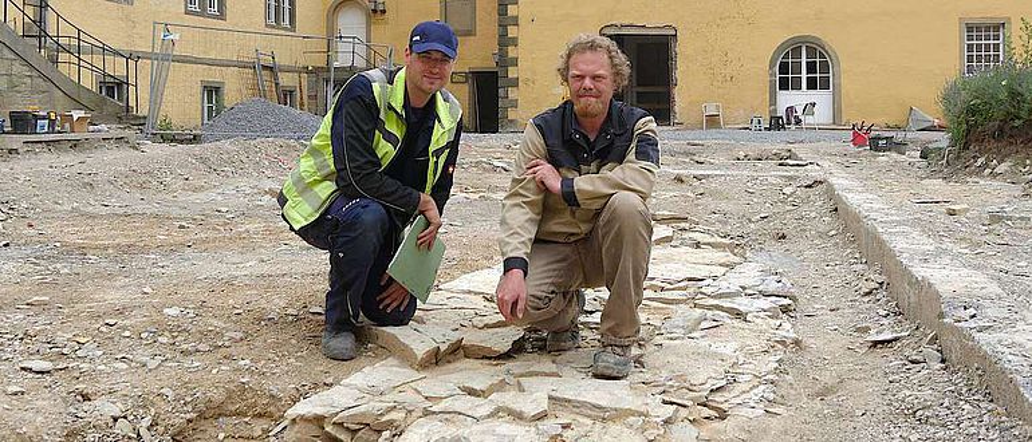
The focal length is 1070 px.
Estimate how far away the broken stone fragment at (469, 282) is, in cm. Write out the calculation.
Edge pixels: (439, 284), (497, 283)
True size ≈ 29.3 cm
Apparent size = sqrt((497 - 439)^2 + (284 - 283)^2) = 58 px
Depth = focal length * true size / apparent size = 1070 * 29.3 / 58 = 540.5 cm
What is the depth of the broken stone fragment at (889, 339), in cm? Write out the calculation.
Edge pixels: (865, 342), (909, 333)
True size ≈ 18.3 cm
Apparent size = sqrt((909 - 865)^2 + (342 - 333)^2) = 45 px
Depth = focal length * true size / apparent size = 1070 * 18.3 / 45 = 435.1 cm
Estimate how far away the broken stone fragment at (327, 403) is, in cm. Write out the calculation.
Edge pixels: (287, 419), (358, 390)
True size ≈ 25.7 cm
Apparent size = sqrt((358 - 287)^2 + (419 - 390)^2) = 77 px
Depth = focal length * true size / apparent size = 1070 * 25.7 / 77 = 357.1 cm
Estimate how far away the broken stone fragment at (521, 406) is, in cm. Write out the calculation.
Edge pixels: (487, 397), (548, 400)
True size ≈ 20.0 cm
Apparent size = sqrt((548 - 487)^2 + (400 - 397)^2) = 61 px
Depth = focal length * true size / apparent size = 1070 * 20.0 / 61 = 350.8 cm
